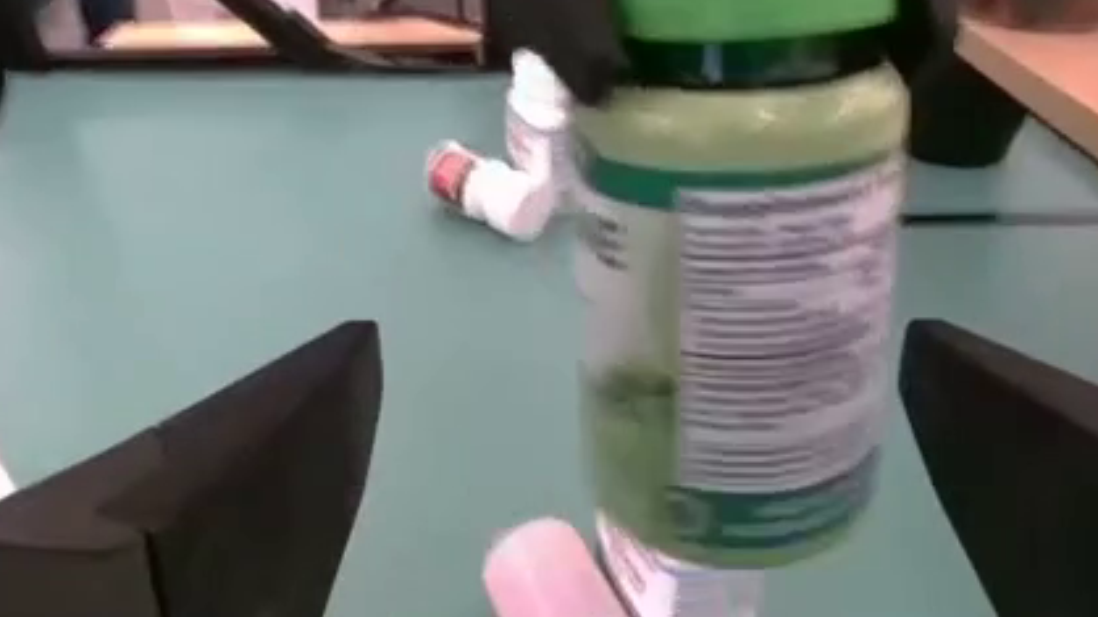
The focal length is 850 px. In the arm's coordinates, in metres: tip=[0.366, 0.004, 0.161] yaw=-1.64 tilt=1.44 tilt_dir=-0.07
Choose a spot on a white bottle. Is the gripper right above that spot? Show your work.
White bottle: pixel (539, 140)
Where the gripper would land: (636, 416)
Offset right in the image ~ -0.021 m
Offset up in the image ~ 0.326 m
Image right, in the arm's axes = (cos(yaw), sin(yaw)) = (cos(-1.64), sin(-1.64)) = (-0.069, -0.998)
Image up, in the arm's axes = (-sin(yaw), cos(yaw)) = (0.998, -0.069)
Move = offset right * image right + offset up * image up = -0.021 * (-0.069, -0.998) + 0.326 * (0.998, -0.069) = (0.327, -0.002) m
New position = tip + move = (0.366, 0.004) + (0.327, -0.002) = (0.693, 0.002) m
Length of the move = sqrt(0.327**2 + (-0.002)**2) = 0.327 m
Lined up (within 0.02 m)? 0.327 >= 0.02, so no
